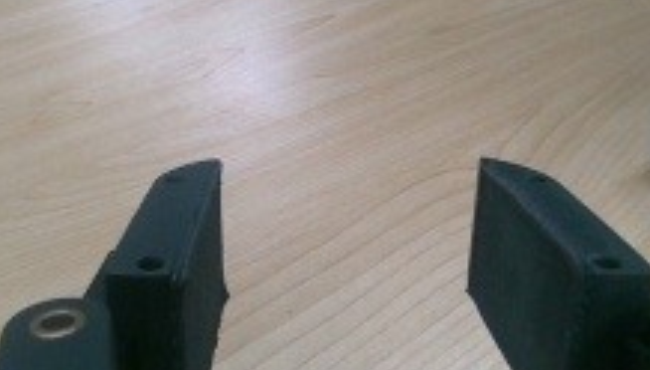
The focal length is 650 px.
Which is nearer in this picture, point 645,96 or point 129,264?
point 129,264

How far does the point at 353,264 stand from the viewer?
10.59 inches

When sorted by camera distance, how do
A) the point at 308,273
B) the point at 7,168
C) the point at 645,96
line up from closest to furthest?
the point at 308,273
the point at 7,168
the point at 645,96

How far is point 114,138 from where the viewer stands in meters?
0.317

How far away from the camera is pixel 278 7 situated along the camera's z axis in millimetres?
426

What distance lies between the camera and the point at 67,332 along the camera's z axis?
66 millimetres

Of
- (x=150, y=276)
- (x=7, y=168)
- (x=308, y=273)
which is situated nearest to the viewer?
(x=150, y=276)

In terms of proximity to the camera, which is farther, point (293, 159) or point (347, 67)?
point (347, 67)

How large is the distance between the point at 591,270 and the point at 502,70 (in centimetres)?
32.8

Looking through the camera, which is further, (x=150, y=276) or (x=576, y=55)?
(x=576, y=55)

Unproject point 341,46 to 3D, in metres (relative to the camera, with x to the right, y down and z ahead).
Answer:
(0.009, -0.085, 0.395)

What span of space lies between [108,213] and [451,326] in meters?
0.152

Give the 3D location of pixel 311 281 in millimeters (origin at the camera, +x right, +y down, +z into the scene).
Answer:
(-6, 39, 260)

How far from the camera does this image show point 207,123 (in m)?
0.331

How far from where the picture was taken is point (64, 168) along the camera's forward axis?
29.9cm

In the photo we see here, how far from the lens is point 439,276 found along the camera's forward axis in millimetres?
268

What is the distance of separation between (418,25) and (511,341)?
35.0 centimetres

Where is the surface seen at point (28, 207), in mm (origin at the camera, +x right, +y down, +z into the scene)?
(-132, 10, 279)

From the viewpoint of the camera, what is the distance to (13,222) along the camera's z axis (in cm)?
27.2

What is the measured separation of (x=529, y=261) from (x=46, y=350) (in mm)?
60

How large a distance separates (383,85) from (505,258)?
0.280m

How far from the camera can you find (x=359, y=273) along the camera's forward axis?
266 millimetres

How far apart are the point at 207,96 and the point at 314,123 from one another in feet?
0.203
